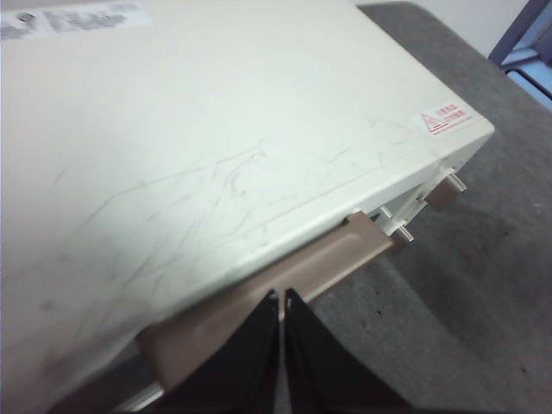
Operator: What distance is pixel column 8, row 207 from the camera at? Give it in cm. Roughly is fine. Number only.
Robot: 16
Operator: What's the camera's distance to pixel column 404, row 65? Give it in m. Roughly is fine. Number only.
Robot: 0.31
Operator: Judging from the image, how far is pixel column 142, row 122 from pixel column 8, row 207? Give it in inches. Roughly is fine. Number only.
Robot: 3
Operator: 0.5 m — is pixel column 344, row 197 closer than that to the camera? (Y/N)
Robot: Y
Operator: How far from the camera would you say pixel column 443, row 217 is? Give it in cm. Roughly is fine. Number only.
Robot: 53
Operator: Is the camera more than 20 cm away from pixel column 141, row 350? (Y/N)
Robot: N
